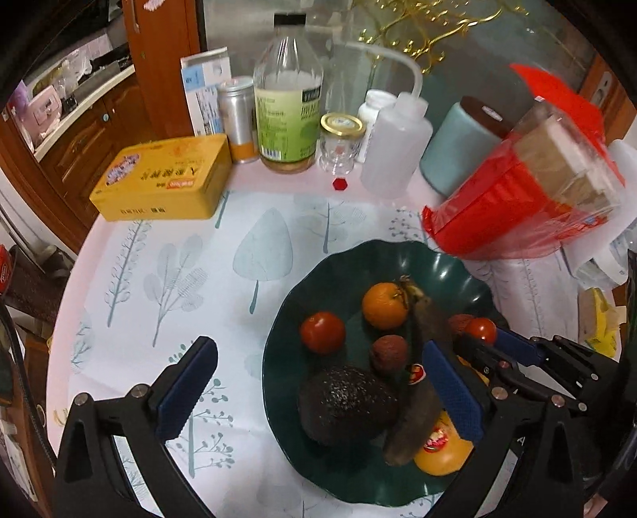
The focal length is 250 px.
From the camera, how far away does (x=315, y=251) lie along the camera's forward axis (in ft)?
0.786

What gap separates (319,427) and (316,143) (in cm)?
29.1

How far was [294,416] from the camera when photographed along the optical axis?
155 mm

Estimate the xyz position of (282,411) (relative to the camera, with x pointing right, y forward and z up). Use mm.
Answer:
(-25, 153, -101)

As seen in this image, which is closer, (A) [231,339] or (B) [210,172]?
(A) [231,339]

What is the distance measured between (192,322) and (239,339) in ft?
0.155

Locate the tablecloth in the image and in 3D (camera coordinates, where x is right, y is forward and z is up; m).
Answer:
[159, 279], at (-0.159, 0.210, -0.009)

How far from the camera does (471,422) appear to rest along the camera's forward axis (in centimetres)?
5.8

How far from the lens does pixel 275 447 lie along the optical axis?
0.513 ft

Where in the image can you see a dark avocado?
[346,405]

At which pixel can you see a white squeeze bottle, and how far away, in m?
[396, 148], 0.218 m

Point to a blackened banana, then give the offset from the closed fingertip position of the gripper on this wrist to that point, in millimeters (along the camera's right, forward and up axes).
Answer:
(418, 399), offset (70, 11, -54)

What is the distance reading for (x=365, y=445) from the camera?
0.157 meters

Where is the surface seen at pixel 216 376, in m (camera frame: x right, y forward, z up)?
(-0.084, 0.178, -0.088)

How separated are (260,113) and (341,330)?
22.4 cm

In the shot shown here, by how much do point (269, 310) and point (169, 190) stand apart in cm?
15.8

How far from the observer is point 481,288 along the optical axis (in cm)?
20.9

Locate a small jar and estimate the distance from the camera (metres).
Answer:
[341, 144], 0.252 metres

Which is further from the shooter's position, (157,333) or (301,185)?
(301,185)

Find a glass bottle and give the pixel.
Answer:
(289, 104)

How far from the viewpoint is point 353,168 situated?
295 mm

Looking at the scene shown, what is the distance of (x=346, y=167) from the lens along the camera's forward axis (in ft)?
0.924
